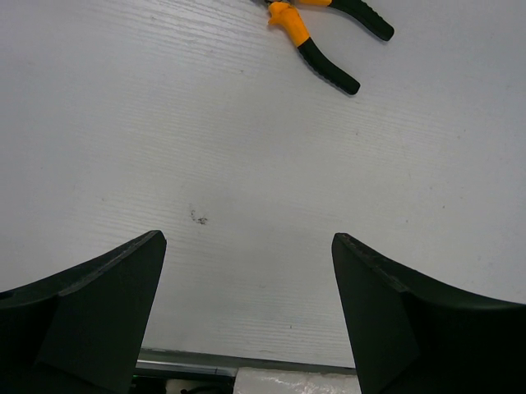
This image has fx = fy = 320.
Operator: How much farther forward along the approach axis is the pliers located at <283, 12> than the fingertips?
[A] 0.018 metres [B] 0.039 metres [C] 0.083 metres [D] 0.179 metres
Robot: D
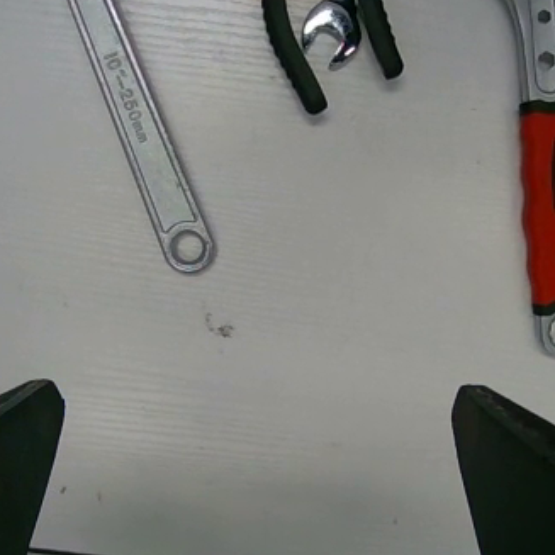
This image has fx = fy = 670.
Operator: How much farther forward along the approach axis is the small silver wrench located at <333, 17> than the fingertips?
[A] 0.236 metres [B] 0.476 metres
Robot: A
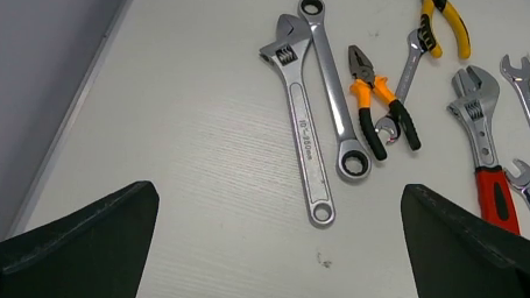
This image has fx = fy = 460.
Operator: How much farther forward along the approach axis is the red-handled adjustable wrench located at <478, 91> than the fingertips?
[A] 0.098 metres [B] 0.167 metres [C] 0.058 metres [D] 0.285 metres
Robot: D
